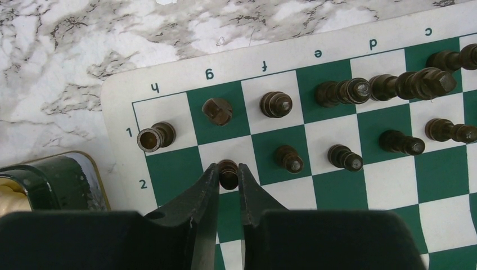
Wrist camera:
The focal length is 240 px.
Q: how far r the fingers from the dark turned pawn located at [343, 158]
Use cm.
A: 7.1 cm
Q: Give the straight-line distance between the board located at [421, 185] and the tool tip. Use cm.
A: 14.1 cm
